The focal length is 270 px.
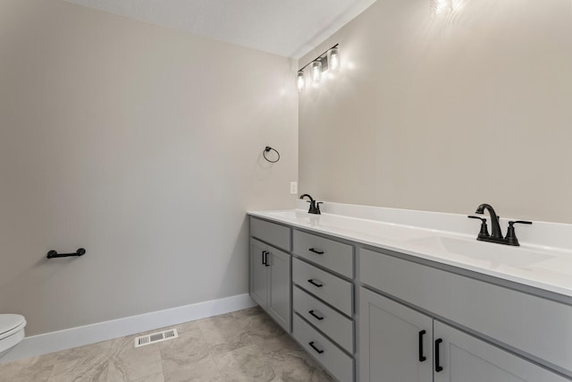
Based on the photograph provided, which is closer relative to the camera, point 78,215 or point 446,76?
point 446,76

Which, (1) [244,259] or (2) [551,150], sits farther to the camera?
(1) [244,259]

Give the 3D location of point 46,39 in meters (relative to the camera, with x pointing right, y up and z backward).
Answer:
(-1.63, 1.03, -1.86)

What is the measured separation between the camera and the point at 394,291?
111 cm

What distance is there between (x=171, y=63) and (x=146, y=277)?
1.74m

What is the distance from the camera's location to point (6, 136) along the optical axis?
1765 millimetres

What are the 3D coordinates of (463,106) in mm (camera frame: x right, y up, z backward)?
(917, 434, -1414)

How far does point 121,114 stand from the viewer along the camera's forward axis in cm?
208

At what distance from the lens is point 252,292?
248 cm

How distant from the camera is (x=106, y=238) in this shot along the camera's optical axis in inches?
80.4

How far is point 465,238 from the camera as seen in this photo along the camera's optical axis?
1.33 m

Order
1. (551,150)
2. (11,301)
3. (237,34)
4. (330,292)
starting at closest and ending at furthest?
(551,150), (330,292), (11,301), (237,34)

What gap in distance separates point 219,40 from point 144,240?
5.96ft

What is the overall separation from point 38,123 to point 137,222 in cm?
91

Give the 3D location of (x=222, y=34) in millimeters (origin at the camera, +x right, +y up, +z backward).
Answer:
(-544, 1333, -2330)

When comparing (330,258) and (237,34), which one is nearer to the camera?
(330,258)

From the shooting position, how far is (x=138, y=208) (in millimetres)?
2143

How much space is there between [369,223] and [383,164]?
41 centimetres

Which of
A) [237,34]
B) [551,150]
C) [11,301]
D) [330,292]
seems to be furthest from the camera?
[237,34]

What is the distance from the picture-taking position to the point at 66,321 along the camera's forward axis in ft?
6.30

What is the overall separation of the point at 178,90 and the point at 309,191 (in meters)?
1.45

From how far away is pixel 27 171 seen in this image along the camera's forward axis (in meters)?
1.82

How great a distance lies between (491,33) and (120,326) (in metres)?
2.95
